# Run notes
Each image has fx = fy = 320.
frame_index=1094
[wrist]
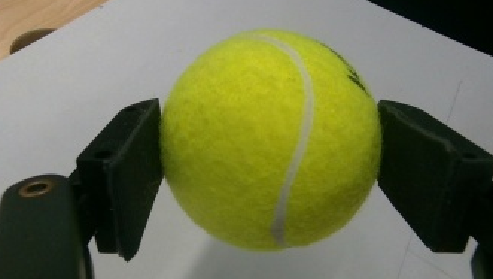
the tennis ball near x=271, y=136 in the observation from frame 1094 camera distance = 6.6 cm
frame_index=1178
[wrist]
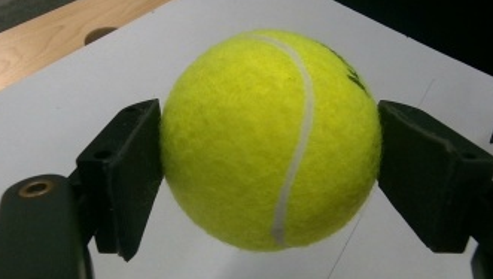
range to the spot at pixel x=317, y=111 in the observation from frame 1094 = 6.7 cm
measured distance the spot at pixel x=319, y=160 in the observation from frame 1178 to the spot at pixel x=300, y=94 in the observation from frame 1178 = 1.4 cm
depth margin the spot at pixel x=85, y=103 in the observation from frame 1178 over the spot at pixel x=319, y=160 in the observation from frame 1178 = 21.1 cm
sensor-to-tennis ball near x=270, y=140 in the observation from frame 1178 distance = 6.6 cm
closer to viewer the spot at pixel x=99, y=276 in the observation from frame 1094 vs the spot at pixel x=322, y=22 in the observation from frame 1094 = the spot at pixel x=99, y=276 in the observation from frame 1094
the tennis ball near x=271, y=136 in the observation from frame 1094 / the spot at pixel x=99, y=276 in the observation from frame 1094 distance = 14.0 cm
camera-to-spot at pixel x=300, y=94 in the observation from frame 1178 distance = 6.8 cm
